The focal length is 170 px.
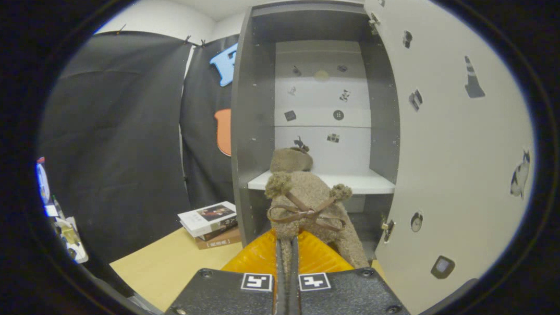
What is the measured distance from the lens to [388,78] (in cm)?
31.8

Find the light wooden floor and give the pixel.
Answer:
(163,269)

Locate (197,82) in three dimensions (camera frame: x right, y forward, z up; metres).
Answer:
(-0.540, 0.901, 0.566)

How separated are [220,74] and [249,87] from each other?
2.380 feet

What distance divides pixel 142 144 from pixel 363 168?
3.545ft

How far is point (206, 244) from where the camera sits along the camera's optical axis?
1.667 ft

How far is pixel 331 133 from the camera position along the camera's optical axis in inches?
22.15

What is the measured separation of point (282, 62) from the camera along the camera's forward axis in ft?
1.845

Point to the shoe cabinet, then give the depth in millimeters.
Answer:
(252,128), 407 millimeters

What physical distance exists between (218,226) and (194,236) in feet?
0.359

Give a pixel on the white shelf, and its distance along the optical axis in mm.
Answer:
(362, 182), 387 mm

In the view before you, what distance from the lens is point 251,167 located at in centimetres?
40.5

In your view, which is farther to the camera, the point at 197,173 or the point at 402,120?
the point at 197,173

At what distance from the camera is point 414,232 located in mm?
190

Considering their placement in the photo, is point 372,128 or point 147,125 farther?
point 147,125

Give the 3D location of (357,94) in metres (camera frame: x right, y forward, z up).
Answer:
(0.277, 0.519, 0.264)

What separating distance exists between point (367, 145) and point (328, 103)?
8.75 inches

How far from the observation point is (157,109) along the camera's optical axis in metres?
0.764

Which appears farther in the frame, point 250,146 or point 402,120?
point 250,146

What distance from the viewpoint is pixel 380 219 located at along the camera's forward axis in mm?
387
